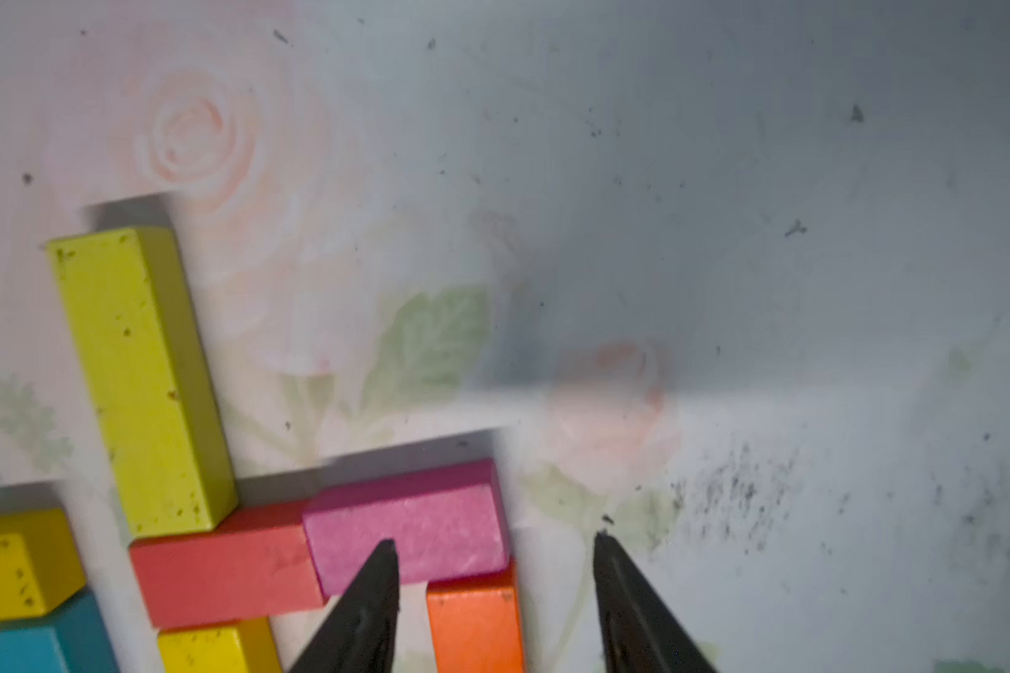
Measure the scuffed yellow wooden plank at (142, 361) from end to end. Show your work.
Actual span ≈ 8.9 cm
Endpoints: (107, 231), (189, 531)
Span in pixels = √((189 - 107)² + (531 - 231)²) = 311 px
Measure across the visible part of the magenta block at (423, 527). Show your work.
Actual span ≈ 6.2 cm
Endpoints: (310, 548), (503, 513)
Span in pixels = √((503 - 310)² + (548 - 513)²) = 196 px
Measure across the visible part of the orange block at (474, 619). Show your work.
Actual span ≈ 2.8 cm
Endpoints: (430, 624), (519, 615)
Span in pixels = √((519 - 430)² + (624 - 615)²) = 89 px
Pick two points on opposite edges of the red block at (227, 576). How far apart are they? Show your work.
Actual span ≈ 3.1 cm
Endpoints: (219, 526), (235, 619)
Span in pixels = √((235 - 219)² + (619 - 526)²) = 94 px
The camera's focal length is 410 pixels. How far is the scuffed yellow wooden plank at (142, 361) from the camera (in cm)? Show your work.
Distance from the camera = focal length × actual span / span in pixels = 410 × 8.9 / 311 = 11.7 cm
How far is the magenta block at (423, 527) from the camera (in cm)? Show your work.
Distance from the camera = focal length × actual span / span in pixels = 410 × 6.2 / 196 = 13.0 cm
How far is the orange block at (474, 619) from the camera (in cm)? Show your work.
Distance from the camera = focal length × actual span / span in pixels = 410 × 2.8 / 89 = 12.9 cm
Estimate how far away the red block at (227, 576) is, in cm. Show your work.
Distance from the camera = focal length × actual span / span in pixels = 410 × 3.1 / 94 = 13.5 cm
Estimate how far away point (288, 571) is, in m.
0.13
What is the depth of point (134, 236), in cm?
11.8
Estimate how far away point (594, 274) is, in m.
0.12
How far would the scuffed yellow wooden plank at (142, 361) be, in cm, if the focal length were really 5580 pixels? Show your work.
Distance from the camera = focal length × actual span / span in pixels = 5580 × 8.9 / 311 = 159.7 cm
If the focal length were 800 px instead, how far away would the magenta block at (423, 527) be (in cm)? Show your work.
Distance from the camera = focal length × actual span / span in pixels = 800 × 6.2 / 196 = 25.3 cm
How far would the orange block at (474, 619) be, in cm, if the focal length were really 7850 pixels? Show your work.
Distance from the camera = focal length × actual span / span in pixels = 7850 × 2.8 / 89 = 247.0 cm
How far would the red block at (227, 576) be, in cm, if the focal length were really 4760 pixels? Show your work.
Distance from the camera = focal length × actual span / span in pixels = 4760 × 3.1 / 94 = 157.0 cm
